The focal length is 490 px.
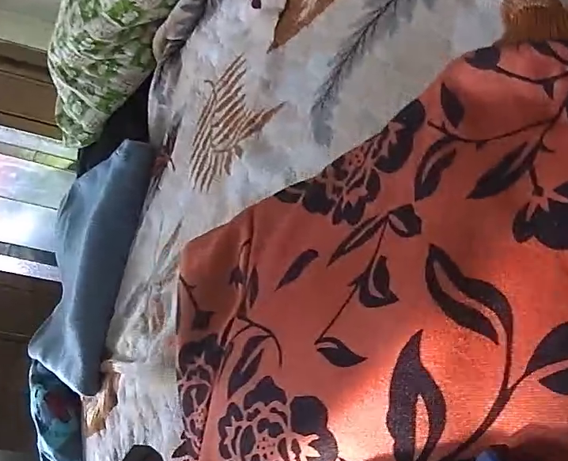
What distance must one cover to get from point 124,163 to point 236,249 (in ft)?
1.348

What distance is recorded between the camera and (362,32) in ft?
0.988

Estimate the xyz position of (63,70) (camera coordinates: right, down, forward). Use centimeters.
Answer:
(-31.8, -24.3, 63.2)

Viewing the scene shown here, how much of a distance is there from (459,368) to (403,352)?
21 mm

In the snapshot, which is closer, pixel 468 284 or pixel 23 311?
pixel 468 284

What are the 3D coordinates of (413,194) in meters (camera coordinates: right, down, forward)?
(0.042, -0.013, 0.157)

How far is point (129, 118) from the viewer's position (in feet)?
2.181

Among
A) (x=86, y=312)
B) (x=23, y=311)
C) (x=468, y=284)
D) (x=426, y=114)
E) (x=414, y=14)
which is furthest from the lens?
(x=23, y=311)

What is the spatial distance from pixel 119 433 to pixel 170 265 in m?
0.190

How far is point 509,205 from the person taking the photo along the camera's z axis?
12.2cm

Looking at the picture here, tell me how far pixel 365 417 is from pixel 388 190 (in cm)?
7.8

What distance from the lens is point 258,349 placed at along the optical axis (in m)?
0.198

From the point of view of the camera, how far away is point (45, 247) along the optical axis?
1.106 meters

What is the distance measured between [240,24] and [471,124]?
41.3 cm

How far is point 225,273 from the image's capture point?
0.252 metres

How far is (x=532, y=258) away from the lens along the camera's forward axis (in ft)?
0.360

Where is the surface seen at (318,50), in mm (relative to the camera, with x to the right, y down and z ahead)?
(23, -134, 343)

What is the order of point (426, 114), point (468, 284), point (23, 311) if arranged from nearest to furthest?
point (468, 284) < point (426, 114) < point (23, 311)

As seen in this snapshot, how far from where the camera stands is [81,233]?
2.071ft

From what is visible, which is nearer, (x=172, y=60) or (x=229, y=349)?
(x=229, y=349)

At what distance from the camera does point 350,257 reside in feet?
0.574

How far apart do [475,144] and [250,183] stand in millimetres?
233

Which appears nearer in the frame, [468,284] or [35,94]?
[468,284]
